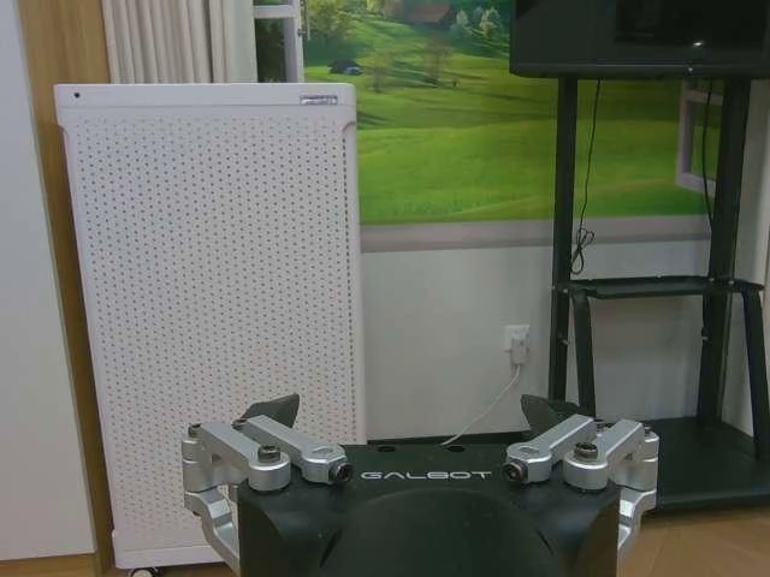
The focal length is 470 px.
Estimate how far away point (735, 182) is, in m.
1.40
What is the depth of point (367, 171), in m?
1.44
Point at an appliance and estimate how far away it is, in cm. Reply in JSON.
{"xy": [211, 313], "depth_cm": 95.7}
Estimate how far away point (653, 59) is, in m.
1.20
